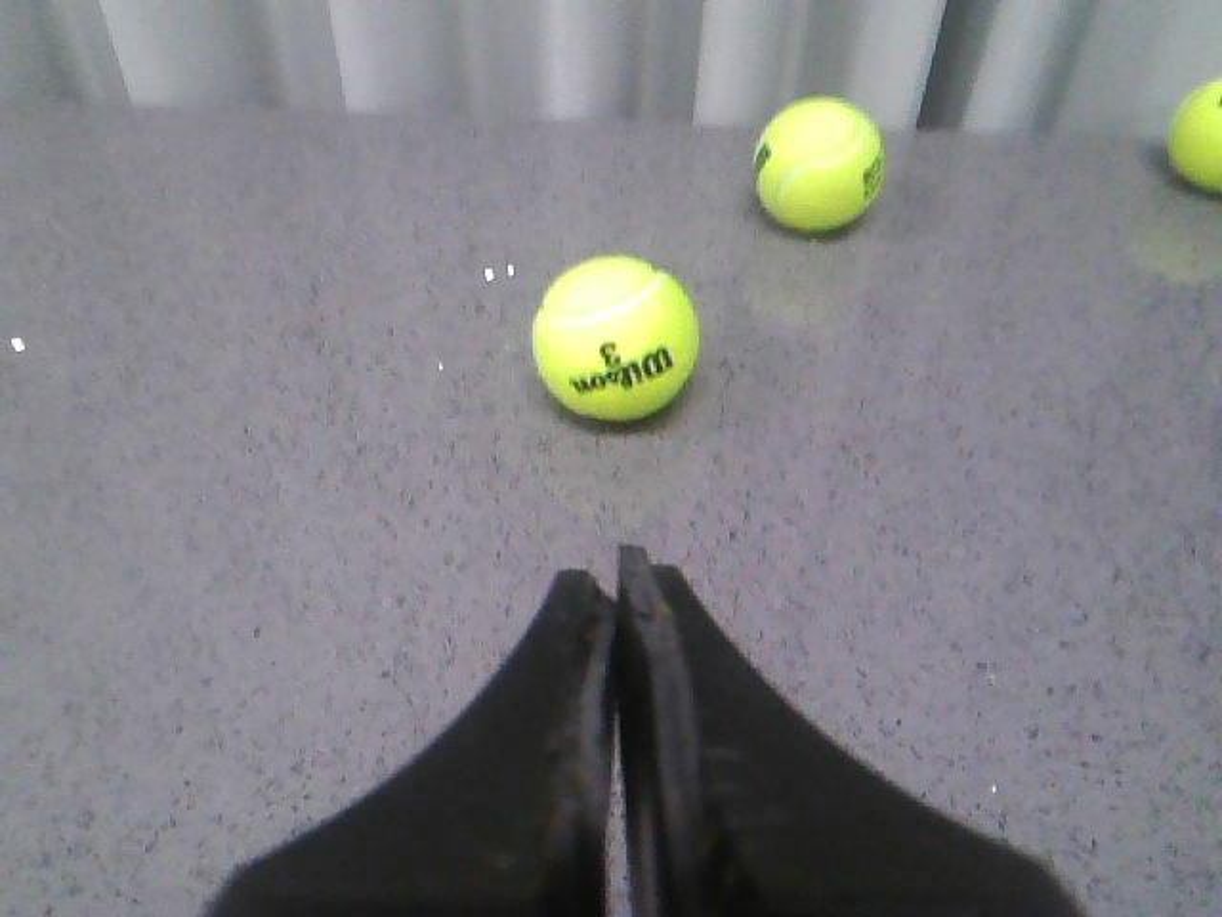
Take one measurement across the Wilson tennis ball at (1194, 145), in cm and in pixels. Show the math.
Real size ≈ 5.1 cm
Edge pixels: (1194, 90), (1194, 184)
Size in pixels = 184 - 90 = 94 px
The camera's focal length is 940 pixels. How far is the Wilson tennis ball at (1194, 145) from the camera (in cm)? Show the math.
Distance from the camera = focal length · real size / size in pixels = 940 · 5.1 / 94 = 51.0 cm
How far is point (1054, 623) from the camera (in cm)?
32.7
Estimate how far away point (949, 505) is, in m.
0.366
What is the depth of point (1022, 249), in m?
0.500
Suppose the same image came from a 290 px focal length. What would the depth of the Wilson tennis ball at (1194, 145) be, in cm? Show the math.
Distance from the camera = focal length · real size / size in pixels = 290 · 5.1 / 94 = 15.7 cm
